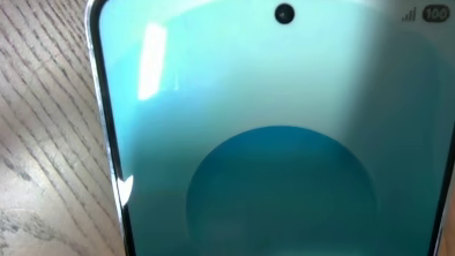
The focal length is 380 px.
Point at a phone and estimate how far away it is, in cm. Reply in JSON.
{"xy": [284, 85], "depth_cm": 6.9}
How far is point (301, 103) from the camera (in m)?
0.070
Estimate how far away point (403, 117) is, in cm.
7.1
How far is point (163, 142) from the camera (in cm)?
7.4
